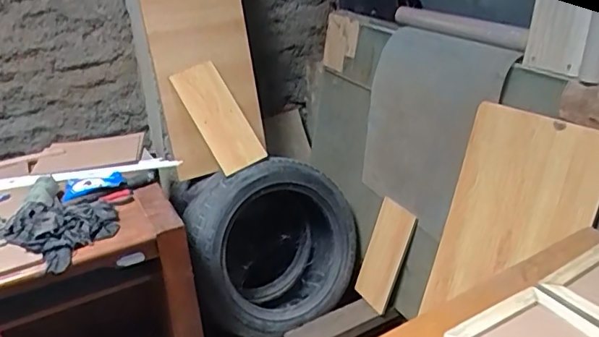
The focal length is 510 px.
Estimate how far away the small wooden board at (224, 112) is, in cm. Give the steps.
Endpoints: (187, 68), (246, 167)
Real size ≈ 37.8 cm
Apparent size = √((246 − 187)² + (167 − 68)²) = 115 px
Depth = focal length × real size / apparent size = 510 × 37.8 / 115 = 167.6 cm
